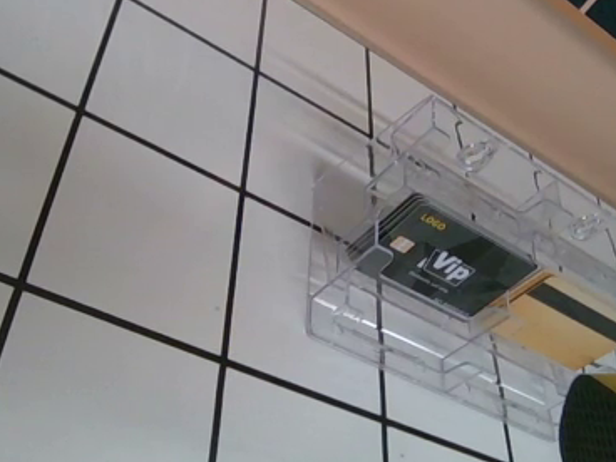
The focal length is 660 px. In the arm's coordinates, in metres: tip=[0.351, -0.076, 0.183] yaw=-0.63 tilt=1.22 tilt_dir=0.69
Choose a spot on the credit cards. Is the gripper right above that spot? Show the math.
Credit cards: pixel (446, 260)
Spot straight below the gripper: below the image
Gap right in the image ≈ 0.209 m
Gap up in the image ≈ 0.150 m
Image right, in the arm's axes = (cos(yaw), sin(yaw)) = (cos(-0.63), sin(-0.63)) = (0.808, -0.589)
Image up, in the arm's axes = (-sin(yaw), cos(yaw)) = (0.589, 0.808)
Move = gap right × image right + gap up × image up = 0.209 × (0.808, -0.589) + 0.150 × (0.589, 0.808) = (0.257, -0.002) m
Target = tip + move = (0.351, -0.076) + (0.257, -0.002) = (0.608, -0.078) m
Distance to move = √(0.257² + (-0.002)²) = 0.257 m
Lined up (within 0.02 m)? 0.257 ≥ 0.02, so no
